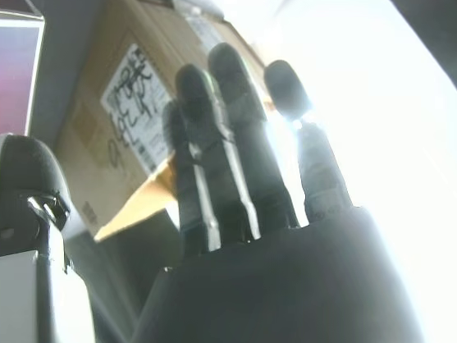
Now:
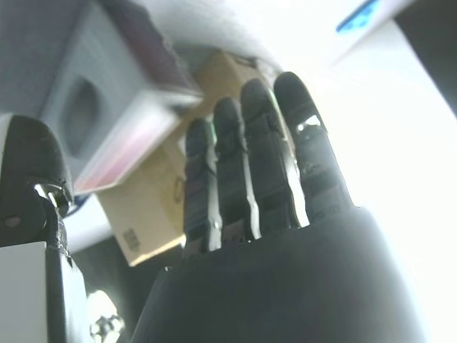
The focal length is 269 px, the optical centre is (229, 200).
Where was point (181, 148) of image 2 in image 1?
[106, 107]
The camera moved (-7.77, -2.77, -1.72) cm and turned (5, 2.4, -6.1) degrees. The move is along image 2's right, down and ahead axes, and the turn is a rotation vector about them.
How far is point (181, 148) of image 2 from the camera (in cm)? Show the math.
Match in image 1: (106, 107)
Lens distortion: small
Corrected for the turn = (106, 107) rotated by (-5, -2.4, 6.1) degrees = (105, 118)
Parallax in x = 105 - 181 = -76 px
Pixels from centre = 105 - 229 = -124 px
Depth = (focal length × move right - pixels from centre × move ahead) / parallax = (269 × (-7.77) - (-124) × (-1.72)) / (-76) = (-2090.13 - 213.28) / (-76) = -2303.41 / (-76) = 30.3 cm
